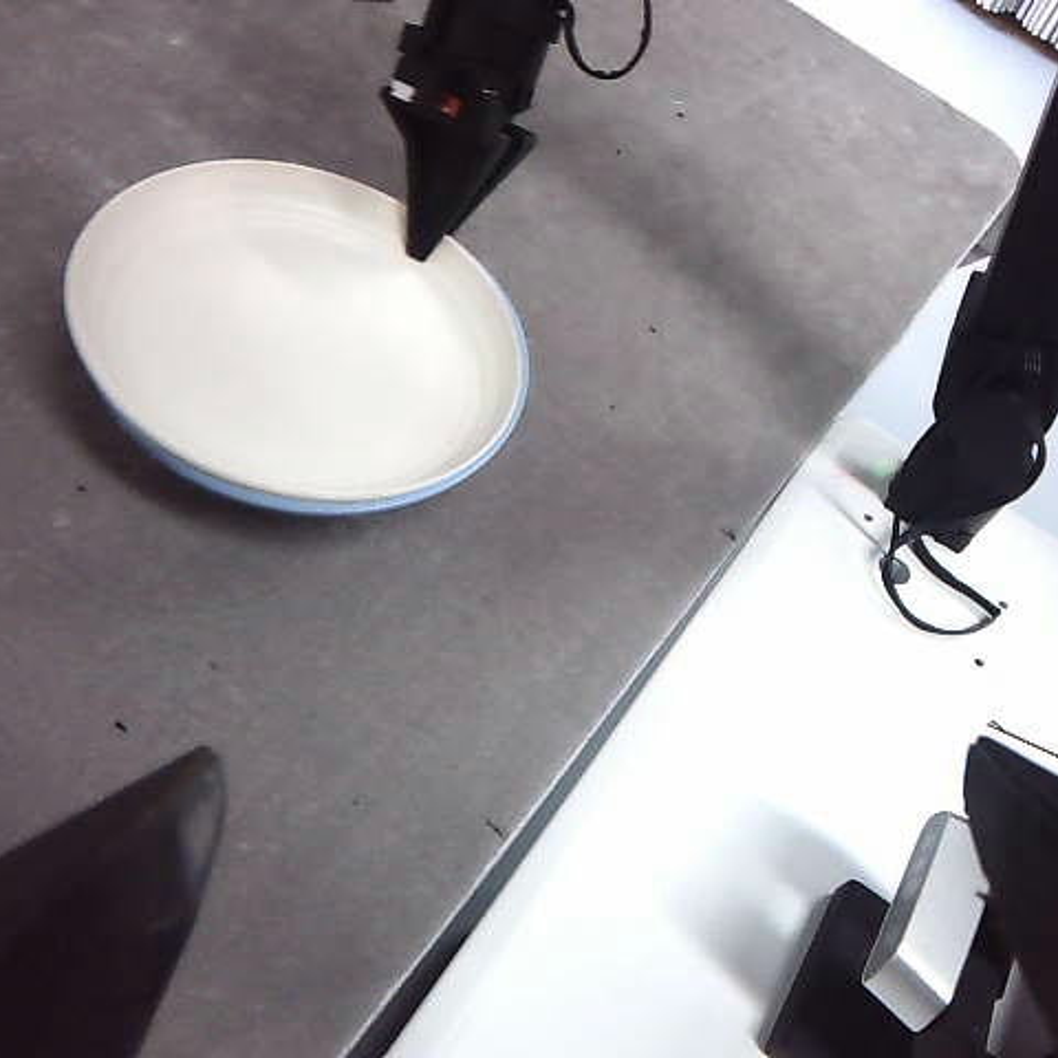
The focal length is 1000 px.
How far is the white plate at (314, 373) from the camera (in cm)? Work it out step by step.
True size ≈ 22.1 cm
Edges: (82, 234), (500, 443)
Size in pixels = √((500 - 82)² + (443 - 234)²) = 467 px
Depth = focal length · true size / size in pixels = 1000 · 22.1 / 467 = 47.3 cm
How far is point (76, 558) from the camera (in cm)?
44.3
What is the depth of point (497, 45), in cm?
47.8
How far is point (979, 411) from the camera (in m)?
0.523
